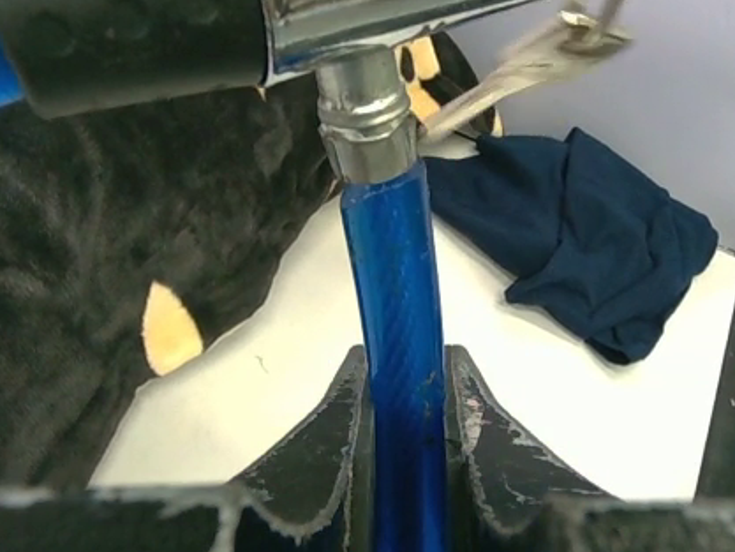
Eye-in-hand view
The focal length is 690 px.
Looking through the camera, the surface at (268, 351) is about 50.0 centimeters away.
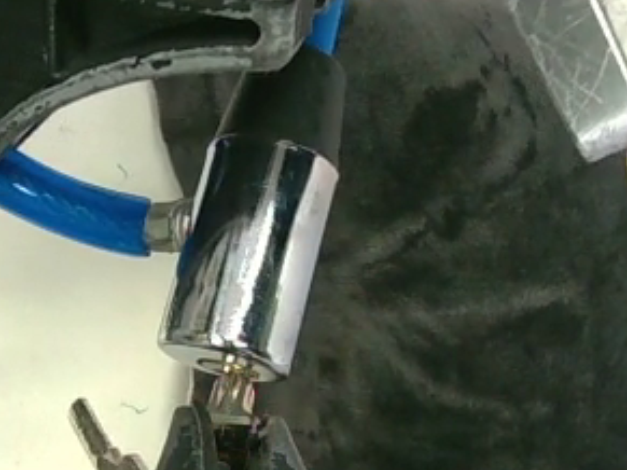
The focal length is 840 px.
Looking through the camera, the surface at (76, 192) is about 17.3 centimeters away.
